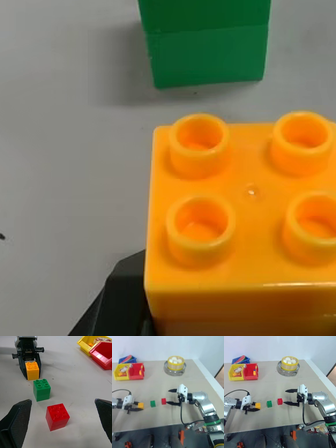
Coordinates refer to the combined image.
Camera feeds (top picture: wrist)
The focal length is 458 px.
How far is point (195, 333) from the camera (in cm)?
7.4
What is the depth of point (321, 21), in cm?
14.2
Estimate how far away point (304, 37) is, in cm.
14.0
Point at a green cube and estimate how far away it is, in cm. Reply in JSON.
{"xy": [202, 14], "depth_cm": 10.9}
